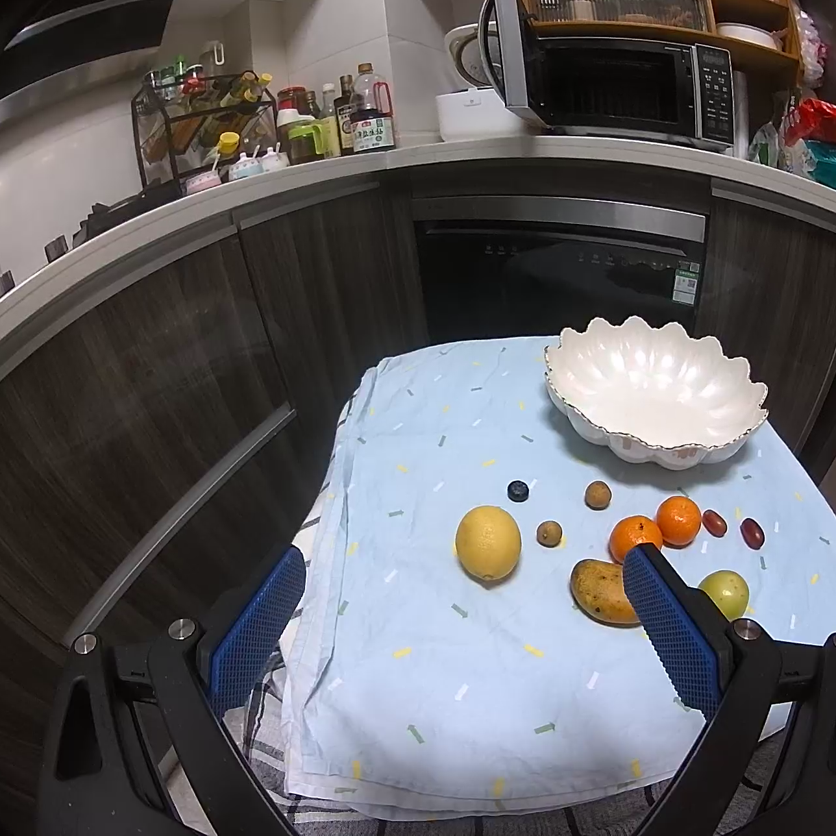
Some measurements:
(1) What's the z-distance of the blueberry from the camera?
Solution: approx. 0.384 metres
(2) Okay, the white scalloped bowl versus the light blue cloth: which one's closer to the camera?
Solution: the light blue cloth
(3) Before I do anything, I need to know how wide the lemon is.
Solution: approx. 0.052 metres
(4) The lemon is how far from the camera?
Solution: approx. 0.297 metres
